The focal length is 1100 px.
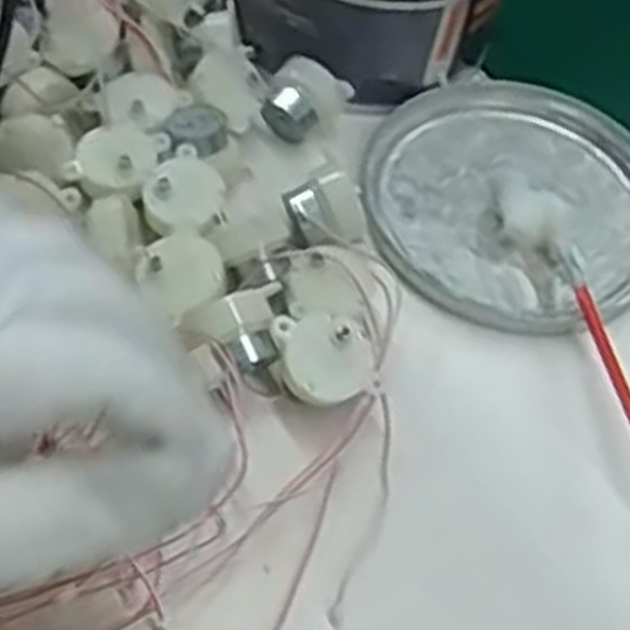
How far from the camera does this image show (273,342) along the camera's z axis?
0.39 metres

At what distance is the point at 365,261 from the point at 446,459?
0.08 metres

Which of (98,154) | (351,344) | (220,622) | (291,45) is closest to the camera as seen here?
(220,622)

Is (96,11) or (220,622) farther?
(96,11)

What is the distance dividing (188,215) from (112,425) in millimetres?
195

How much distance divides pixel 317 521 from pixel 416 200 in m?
0.16

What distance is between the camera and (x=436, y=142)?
19.31 inches

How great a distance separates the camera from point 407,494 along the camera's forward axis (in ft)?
1.28

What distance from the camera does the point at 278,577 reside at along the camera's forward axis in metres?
0.36

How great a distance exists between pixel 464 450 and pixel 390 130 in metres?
0.15

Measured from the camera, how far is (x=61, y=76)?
1.452ft

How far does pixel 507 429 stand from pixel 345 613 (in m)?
0.10

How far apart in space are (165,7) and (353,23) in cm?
7.9

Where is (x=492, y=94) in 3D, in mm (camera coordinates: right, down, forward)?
(80, -100, 498)

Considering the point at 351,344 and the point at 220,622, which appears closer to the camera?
the point at 220,622

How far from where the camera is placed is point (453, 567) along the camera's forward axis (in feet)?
1.24

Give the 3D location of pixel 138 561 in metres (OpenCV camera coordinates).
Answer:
(-0.056, 0.078, 0.350)

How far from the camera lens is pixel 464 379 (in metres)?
0.42

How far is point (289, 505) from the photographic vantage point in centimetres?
37.4

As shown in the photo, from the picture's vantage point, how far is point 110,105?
1.460ft

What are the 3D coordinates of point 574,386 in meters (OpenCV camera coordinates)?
(0.098, 0.027, 0.425)

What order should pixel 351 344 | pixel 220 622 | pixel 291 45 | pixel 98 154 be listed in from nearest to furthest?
1. pixel 220 622
2. pixel 351 344
3. pixel 98 154
4. pixel 291 45

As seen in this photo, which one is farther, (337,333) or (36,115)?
(36,115)
